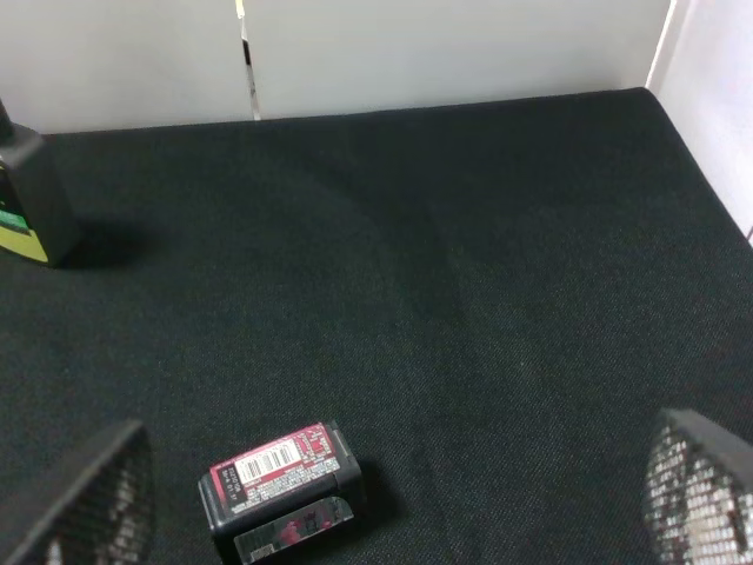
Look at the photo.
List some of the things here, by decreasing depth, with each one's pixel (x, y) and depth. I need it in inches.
- black bottle: [37, 221]; 20.3 in
- black rectangular box: [284, 492]; 14.1 in

